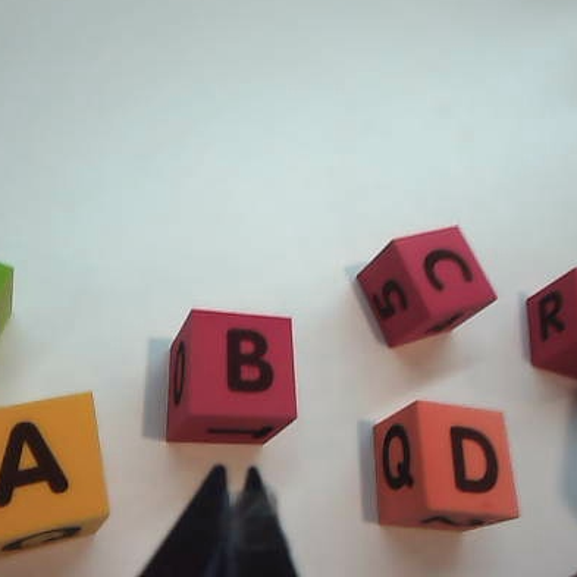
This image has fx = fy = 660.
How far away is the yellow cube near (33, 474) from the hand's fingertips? Around 19.3 centimeters to the yellow cube near (33, 474).
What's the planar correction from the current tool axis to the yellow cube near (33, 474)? Move 9.3 centimeters left and 12.7 centimeters down.
